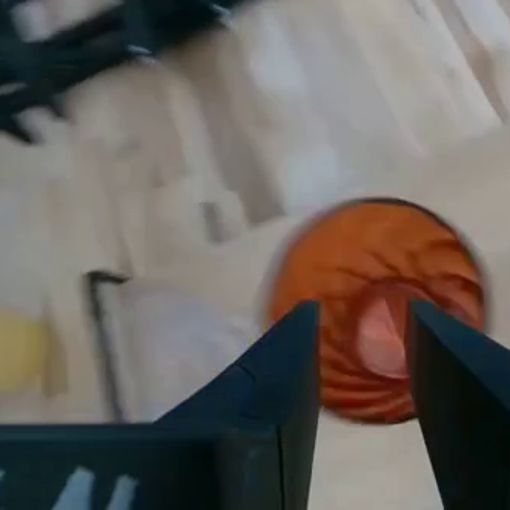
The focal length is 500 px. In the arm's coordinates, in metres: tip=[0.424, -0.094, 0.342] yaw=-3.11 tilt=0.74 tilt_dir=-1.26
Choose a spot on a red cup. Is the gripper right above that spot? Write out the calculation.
Red cup: at (377, 303)
Where the gripper would land: (432, 390)
Gap right in the image ≈ -0.010 m
Gap up in the image ≈ 0.022 m
Image right, in the arm's axes = (cos(yaw), sin(yaw)) = (cos(-3.11), sin(-3.11)) = (-1.000, -0.032)
Image up, in the arm's axes = (-sin(yaw), cos(yaw)) = (0.032, -1.000)
Move = gap right * image right + gap up * image up = -0.010 * (-1.000, -0.032) + 0.022 * (0.032, -1.000) = (0.011, -0.022) m
Goal = tip + move = (0.424, -0.094) + (0.011, -0.022) = (0.435, -0.116) m
Length of the move = sqrt(0.011^2 + (-0.022)^2) = 0.025 m
Lined up (within 0.02 m)? 0.025 >= 0.02, so no
